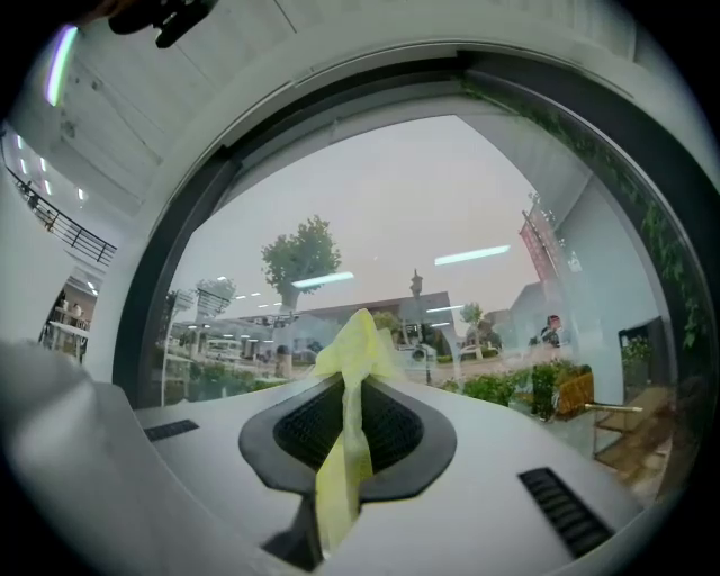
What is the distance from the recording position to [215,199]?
815 millimetres

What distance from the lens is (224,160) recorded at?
85.1 centimetres

